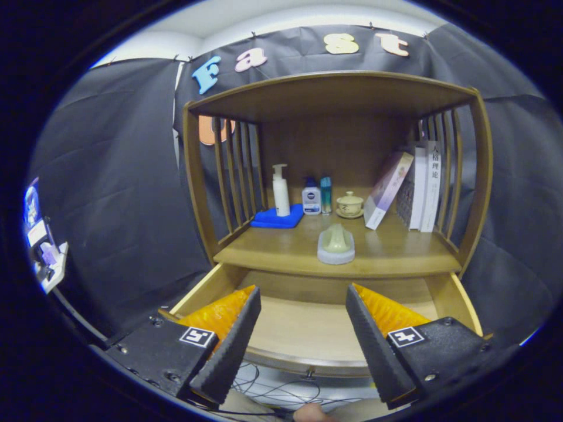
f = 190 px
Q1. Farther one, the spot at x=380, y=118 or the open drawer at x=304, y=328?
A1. The spot at x=380, y=118

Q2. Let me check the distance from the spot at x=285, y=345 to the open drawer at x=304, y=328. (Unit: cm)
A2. 6.0 cm

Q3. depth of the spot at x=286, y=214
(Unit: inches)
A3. 23.5 in

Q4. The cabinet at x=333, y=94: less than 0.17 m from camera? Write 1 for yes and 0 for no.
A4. 0

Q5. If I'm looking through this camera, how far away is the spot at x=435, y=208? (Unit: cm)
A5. 35.8 cm

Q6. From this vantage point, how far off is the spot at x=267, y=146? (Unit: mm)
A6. 621 mm

